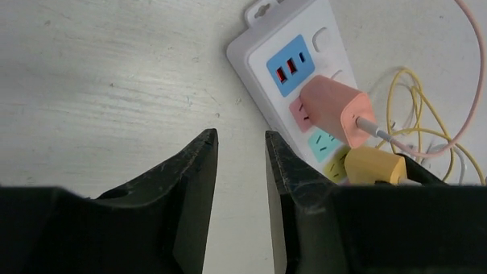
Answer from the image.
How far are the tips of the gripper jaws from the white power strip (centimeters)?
9.2

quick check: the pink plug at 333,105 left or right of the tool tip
right

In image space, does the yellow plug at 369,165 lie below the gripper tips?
yes

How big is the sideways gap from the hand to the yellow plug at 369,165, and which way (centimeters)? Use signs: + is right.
10.5

